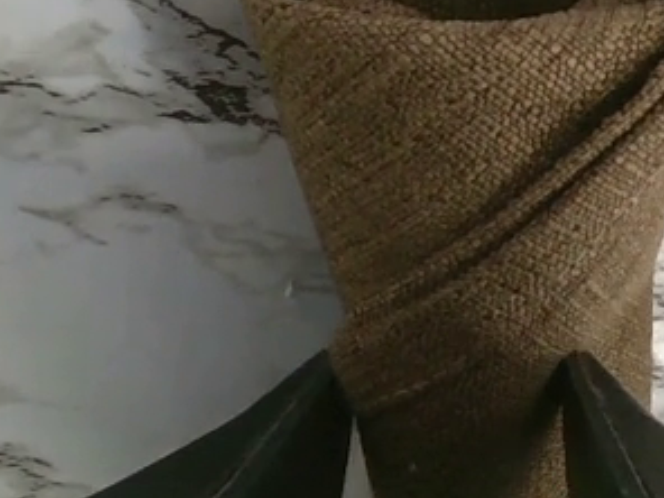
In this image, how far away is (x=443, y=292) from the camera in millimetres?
119

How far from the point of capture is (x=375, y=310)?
0.406ft

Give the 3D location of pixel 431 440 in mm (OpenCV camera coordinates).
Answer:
(15, 29, 133)

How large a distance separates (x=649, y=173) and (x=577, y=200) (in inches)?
0.48

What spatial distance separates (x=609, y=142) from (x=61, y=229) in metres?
0.074

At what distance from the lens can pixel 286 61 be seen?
112mm

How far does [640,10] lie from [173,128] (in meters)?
0.064

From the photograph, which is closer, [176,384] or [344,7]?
[344,7]

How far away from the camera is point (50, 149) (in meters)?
0.119

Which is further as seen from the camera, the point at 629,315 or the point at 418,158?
the point at 629,315

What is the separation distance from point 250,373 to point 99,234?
35 mm

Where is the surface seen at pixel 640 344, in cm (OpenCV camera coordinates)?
(5.5, 1.7, 15.1)

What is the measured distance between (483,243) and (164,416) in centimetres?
6.2

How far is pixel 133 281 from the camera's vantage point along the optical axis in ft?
0.434

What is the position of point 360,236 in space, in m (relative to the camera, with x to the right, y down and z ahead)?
(0.004, -0.002, 0.121)

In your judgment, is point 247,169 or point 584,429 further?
point 247,169

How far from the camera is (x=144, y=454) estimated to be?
0.148 meters

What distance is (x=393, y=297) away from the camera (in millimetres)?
122

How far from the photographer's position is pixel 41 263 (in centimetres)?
12.6

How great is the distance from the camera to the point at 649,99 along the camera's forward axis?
0.109 meters

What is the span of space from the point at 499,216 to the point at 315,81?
1.13 inches
